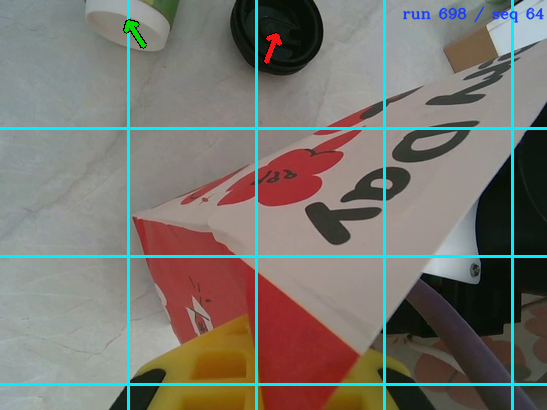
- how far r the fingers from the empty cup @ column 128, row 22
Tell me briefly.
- The gap between the jaw tips and the empty cup @ column 128, row 22 is about 259mm.
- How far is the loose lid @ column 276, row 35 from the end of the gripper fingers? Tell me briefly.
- Right now, the loose lid @ column 276, row 35 is 313mm from the gripper tips.
